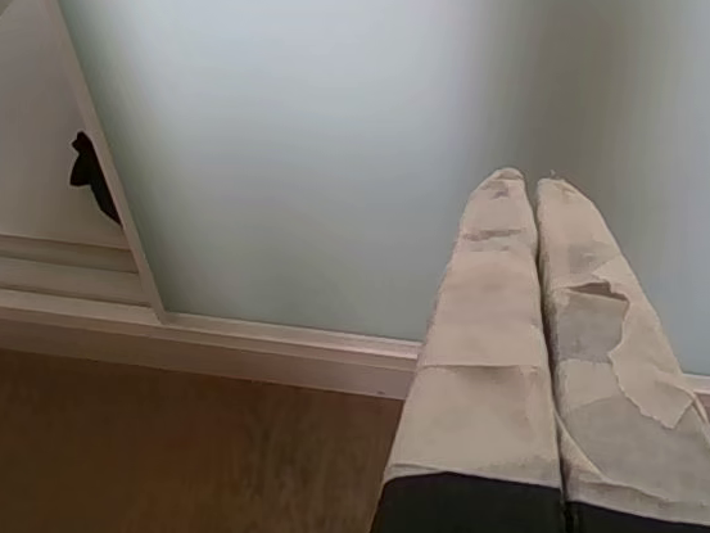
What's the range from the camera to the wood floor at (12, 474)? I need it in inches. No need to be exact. 33
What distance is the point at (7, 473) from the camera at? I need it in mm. 843
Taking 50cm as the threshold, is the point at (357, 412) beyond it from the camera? yes
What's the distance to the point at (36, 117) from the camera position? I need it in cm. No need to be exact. 105
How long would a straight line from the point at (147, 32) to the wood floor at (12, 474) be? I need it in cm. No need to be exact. 48
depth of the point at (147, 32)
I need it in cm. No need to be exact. 60
